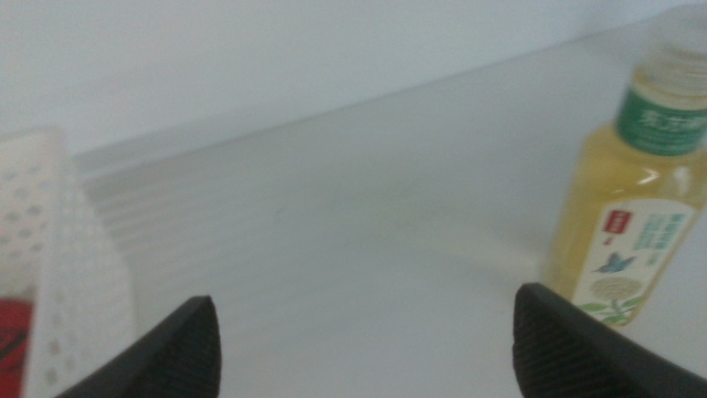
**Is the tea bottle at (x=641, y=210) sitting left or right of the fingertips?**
My answer: right.

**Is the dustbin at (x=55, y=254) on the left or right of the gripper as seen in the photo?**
Left!

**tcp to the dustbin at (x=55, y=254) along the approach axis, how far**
14.7 cm ahead.

